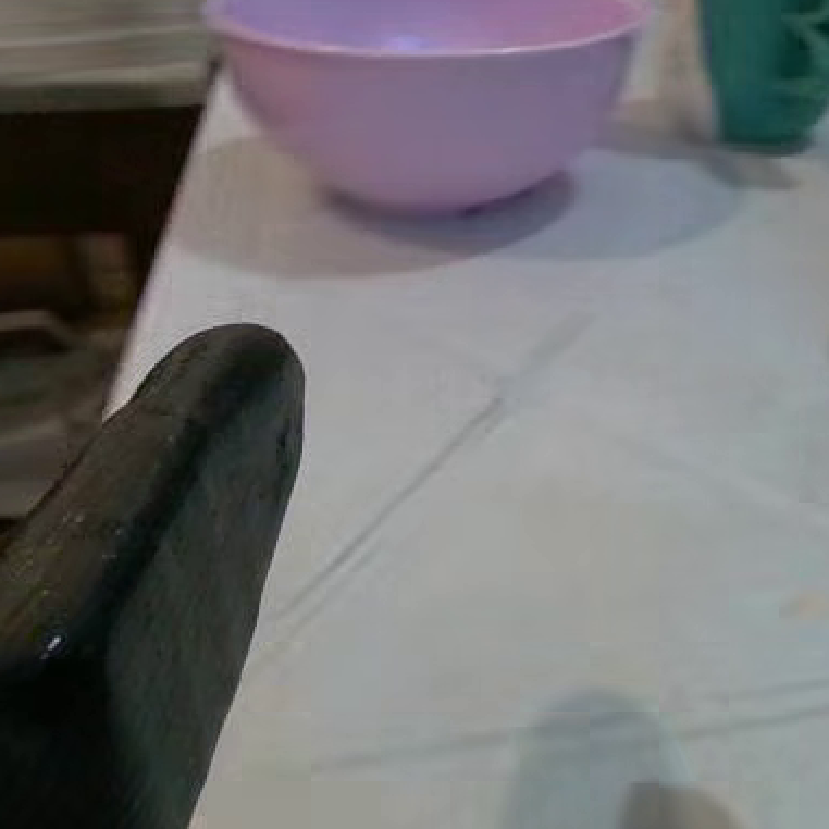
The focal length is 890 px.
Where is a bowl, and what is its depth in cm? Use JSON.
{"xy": [429, 88], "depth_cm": 23.5}
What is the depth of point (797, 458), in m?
0.191
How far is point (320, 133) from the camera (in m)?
0.255
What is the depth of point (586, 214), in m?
0.295
